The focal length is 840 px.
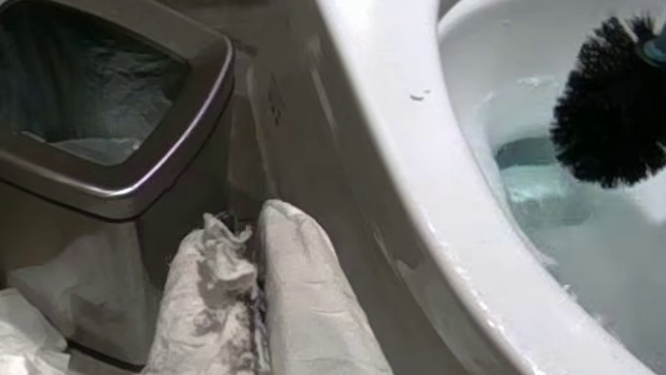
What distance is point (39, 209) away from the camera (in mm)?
631

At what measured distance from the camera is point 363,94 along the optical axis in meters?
0.490

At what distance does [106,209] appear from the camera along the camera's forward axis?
59.8 centimetres

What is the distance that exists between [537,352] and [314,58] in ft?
0.754

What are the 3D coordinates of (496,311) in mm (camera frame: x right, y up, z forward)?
(75, -59, 414)

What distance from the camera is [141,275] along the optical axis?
0.671m

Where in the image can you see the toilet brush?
[637, 115]

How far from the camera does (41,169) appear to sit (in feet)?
1.942

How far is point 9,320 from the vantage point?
0.827 meters

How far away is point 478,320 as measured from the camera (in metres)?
0.414

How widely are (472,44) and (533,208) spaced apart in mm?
159

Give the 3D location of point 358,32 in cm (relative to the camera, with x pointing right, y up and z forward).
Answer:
(1.3, 8.9, 51.8)

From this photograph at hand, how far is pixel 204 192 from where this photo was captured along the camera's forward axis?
0.705 m
